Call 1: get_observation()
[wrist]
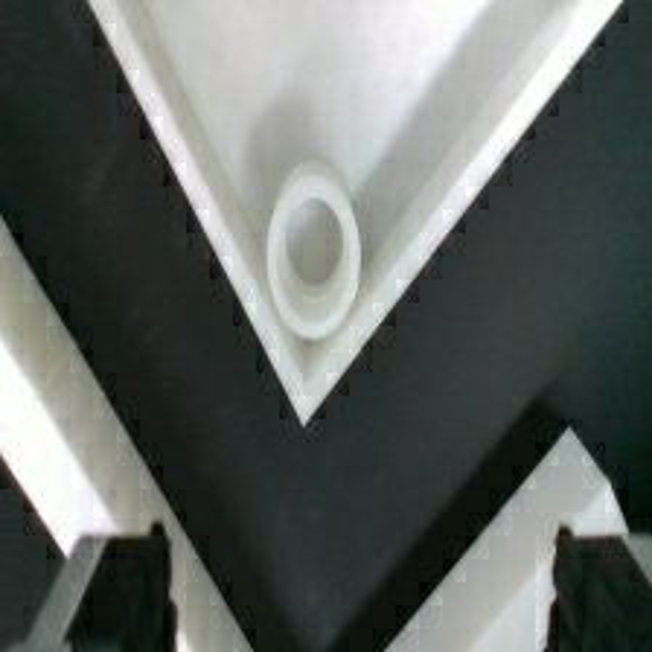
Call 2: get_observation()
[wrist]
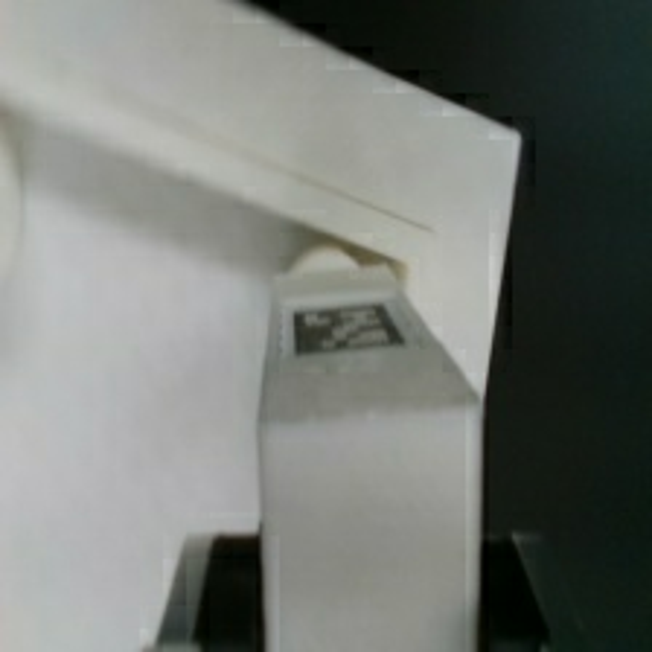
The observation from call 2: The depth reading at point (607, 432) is 166 mm.
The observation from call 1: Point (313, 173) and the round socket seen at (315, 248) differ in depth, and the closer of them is point (313, 173).
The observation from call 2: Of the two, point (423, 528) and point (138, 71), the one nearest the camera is point (423, 528).
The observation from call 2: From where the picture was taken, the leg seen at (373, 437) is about 63 mm away.
